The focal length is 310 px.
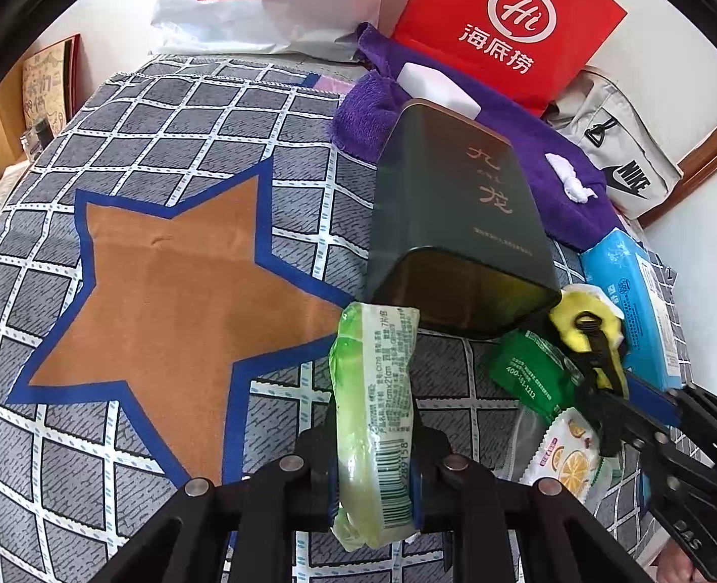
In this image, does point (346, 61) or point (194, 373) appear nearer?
point (194, 373)

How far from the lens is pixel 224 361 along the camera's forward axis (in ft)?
0.39

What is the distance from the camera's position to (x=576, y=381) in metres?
0.14

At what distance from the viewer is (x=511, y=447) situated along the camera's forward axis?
0.461ft

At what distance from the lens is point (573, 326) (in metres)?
0.14

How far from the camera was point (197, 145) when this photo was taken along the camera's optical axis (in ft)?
0.55

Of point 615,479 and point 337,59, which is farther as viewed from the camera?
point 337,59

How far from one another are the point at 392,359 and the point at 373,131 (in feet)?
0.51

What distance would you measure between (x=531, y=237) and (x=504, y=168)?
1.86 inches

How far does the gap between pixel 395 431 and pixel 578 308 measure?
0.440 ft

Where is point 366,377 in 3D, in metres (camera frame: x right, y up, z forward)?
(0.002, -0.023, 0.082)

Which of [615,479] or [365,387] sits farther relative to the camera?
[615,479]

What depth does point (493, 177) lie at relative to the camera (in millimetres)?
135

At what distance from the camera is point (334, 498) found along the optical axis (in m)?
0.07

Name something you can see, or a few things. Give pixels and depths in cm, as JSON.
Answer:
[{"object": "dark green tin", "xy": [456, 211], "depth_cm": 11.3}, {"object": "green packet", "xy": [533, 373], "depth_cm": 14.4}, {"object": "light green tissue pack", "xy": [376, 404], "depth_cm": 7.9}, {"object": "yellow pouch", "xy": [568, 318], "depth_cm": 14.2}, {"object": "checked bedspread", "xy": [173, 125], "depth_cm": 17.1}, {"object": "orange-print packet", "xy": [568, 453], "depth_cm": 12.5}]

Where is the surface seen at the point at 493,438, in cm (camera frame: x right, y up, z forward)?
(7.1, -7.6, 14.0)

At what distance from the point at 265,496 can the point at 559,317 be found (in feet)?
0.53

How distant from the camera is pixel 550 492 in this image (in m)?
0.05
